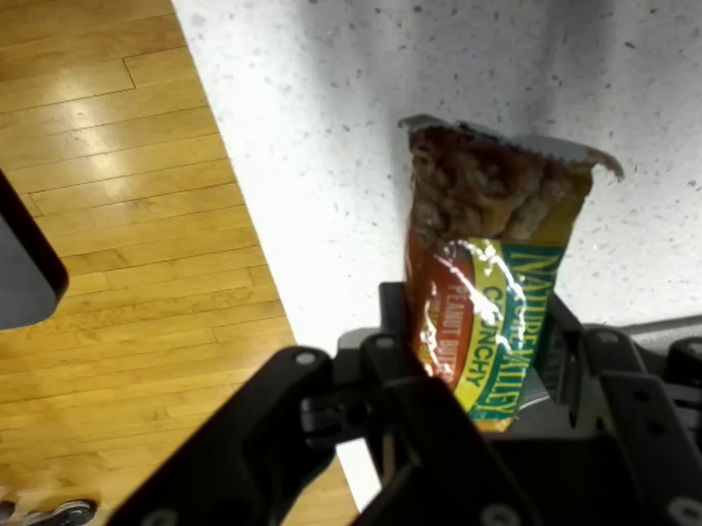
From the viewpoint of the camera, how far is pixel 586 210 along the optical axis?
20.5 cm

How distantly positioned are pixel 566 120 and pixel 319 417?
13.3 cm

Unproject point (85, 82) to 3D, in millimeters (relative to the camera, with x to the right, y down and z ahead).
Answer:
(-515, -351, 1048)

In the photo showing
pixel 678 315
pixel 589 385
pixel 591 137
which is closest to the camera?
pixel 589 385

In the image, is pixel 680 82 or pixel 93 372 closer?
pixel 680 82

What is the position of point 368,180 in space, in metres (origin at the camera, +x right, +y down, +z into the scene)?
(0.006, -0.030, 0.194)

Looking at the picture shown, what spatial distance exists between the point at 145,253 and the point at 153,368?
16.69 inches

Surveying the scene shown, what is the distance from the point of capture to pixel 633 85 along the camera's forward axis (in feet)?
0.572

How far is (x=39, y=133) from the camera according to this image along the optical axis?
1110 mm

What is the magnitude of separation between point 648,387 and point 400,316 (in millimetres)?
66

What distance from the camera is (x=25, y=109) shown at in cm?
107.9

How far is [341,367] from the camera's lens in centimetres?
12.6

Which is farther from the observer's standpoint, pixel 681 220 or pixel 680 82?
pixel 681 220

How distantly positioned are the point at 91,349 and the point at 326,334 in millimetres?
1469

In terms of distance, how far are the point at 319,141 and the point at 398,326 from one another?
0.076m

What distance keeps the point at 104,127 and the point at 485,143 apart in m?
1.141

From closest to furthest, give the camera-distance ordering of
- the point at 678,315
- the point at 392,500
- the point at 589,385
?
1. the point at 392,500
2. the point at 589,385
3. the point at 678,315

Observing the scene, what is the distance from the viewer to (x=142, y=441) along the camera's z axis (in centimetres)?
179.0

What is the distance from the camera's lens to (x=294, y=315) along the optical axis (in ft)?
0.772

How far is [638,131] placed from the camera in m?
0.185

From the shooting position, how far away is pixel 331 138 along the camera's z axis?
0.602 feet

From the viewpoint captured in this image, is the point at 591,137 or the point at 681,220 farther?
the point at 681,220

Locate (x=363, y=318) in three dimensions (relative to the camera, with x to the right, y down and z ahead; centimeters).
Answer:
(0.6, 2.5, 23.7)
